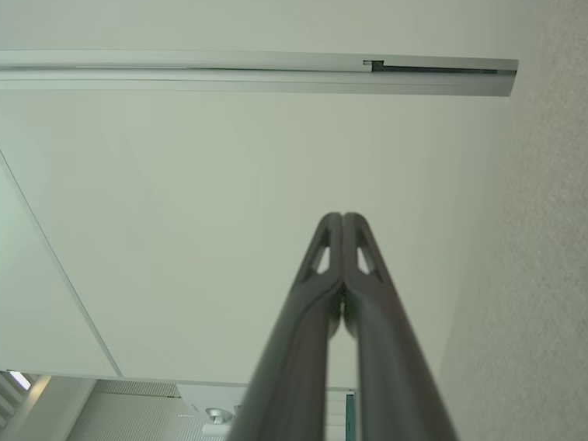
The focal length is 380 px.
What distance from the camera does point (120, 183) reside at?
0.859 meters

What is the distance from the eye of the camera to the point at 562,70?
236 mm

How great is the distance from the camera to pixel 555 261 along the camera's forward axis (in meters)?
0.238

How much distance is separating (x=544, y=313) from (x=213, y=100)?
2.037ft

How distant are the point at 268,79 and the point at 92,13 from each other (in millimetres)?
297

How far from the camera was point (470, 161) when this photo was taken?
69.3cm

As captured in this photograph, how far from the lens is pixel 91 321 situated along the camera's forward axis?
118.7cm

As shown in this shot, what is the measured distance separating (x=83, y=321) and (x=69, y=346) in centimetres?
16.0

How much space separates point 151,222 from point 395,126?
23.14 inches

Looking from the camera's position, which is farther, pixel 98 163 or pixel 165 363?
pixel 165 363

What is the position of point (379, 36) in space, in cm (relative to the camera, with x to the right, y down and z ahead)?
(13.6, -29.6, 58.8)

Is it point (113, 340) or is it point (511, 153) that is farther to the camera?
point (113, 340)

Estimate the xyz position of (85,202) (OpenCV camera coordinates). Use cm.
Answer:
(-45.5, -4.2, 90.6)

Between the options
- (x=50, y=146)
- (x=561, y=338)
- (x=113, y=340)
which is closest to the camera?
(x=561, y=338)

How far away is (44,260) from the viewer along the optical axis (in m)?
1.036

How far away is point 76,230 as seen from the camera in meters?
0.969

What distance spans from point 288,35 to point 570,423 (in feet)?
1.999

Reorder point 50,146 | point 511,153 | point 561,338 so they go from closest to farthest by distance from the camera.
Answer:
point 561,338 → point 511,153 → point 50,146

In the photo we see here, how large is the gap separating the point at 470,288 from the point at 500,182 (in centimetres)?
15.3

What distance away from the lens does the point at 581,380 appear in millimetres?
208

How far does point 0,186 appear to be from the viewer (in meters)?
0.902

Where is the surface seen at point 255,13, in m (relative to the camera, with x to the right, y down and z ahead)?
(-0.060, -0.327, 0.600)
